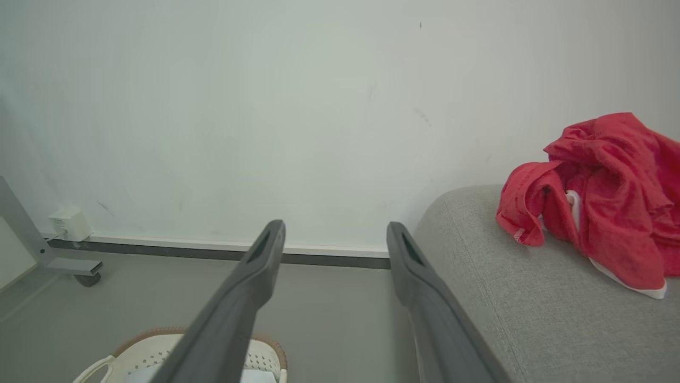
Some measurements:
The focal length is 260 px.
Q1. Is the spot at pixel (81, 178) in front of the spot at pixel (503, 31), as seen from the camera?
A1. no

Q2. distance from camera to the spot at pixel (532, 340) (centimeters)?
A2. 22.3 centimeters

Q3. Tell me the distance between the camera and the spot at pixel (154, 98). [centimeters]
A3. 58.2 centimeters

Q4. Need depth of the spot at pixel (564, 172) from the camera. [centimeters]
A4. 29.0 centimeters

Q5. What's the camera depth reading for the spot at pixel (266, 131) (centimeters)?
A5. 59.5 centimeters

